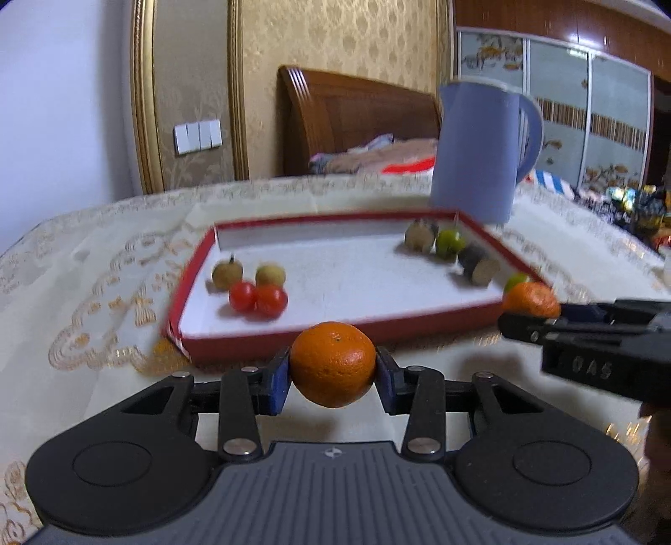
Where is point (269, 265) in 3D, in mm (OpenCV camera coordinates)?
(-57, -12, 282)

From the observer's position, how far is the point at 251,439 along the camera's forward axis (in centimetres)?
6.3

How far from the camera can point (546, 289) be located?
184 millimetres

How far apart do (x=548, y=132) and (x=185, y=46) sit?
3453mm

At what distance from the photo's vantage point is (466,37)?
2553 millimetres

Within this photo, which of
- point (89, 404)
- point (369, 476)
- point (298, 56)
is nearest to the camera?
point (369, 476)

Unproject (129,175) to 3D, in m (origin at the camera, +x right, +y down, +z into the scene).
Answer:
(-0.641, -0.327, 0.802)

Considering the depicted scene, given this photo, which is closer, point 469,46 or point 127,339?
point 127,339

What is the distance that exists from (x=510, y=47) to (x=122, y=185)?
375.5 cm

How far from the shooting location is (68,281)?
0.30 m

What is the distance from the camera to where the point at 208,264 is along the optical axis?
0.30m

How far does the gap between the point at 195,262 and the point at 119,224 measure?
1.045 ft

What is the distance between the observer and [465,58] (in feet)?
8.92

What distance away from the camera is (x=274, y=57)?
102.7cm

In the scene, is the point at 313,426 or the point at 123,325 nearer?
the point at 313,426

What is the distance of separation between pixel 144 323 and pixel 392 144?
156.2 centimetres

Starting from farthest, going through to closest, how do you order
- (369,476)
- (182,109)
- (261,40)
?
(261,40)
(182,109)
(369,476)

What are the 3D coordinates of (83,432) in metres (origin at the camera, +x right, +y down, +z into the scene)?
(-0.060, 0.037, 0.051)

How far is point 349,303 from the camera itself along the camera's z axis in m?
0.27

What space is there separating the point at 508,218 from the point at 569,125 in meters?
3.27

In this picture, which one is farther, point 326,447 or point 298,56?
point 298,56

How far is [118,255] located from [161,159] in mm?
595

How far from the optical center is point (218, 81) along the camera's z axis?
2.775 ft
